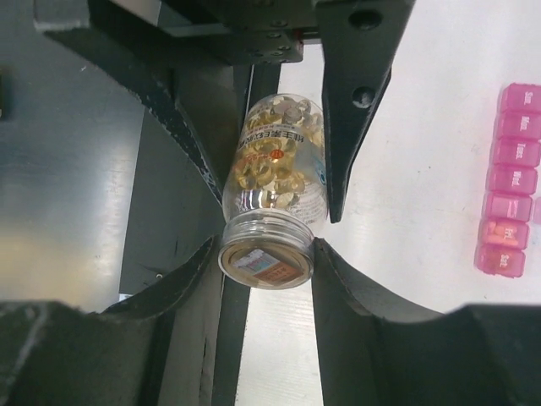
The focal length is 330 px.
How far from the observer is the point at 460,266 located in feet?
1.184

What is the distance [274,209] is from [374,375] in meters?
0.080

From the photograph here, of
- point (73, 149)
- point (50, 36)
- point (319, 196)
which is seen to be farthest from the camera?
point (73, 149)

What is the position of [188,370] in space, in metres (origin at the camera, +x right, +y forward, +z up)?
(-0.021, 0.083, -0.041)

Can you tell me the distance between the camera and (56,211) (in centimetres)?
42.9

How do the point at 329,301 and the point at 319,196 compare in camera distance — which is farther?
the point at 319,196

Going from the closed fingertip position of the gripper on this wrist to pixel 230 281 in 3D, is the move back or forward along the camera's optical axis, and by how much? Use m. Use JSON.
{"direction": "forward", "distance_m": 0.255}

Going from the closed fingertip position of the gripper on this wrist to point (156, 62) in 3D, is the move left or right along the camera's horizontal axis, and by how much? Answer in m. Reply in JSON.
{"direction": "left", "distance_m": 0.037}

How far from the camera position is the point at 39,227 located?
0.432m

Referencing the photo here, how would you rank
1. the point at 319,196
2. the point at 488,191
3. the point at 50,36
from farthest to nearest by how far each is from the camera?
1. the point at 488,191
2. the point at 319,196
3. the point at 50,36

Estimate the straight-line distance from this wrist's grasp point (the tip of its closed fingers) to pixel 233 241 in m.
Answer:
0.026

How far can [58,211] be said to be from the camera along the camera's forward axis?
42.8cm

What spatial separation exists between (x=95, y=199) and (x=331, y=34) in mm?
418

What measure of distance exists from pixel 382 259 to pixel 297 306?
0.111 meters

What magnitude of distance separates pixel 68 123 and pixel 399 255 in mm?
444

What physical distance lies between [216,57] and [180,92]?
0.041m

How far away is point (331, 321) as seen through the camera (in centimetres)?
10.3

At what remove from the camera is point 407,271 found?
0.368 meters

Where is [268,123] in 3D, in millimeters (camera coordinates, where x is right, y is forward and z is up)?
(-1, 161, 41)

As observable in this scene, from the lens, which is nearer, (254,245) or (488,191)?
(254,245)

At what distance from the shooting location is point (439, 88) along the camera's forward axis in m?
0.367

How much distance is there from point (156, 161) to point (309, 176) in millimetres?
310

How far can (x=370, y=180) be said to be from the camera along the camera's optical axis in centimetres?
37.6

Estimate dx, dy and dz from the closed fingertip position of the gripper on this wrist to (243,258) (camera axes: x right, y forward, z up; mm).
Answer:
(-10, -17, -3)

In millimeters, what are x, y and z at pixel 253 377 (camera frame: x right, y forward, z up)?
(-22, 392, -203)

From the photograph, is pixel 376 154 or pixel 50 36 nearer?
pixel 50 36

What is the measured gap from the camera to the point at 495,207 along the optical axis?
0.339m
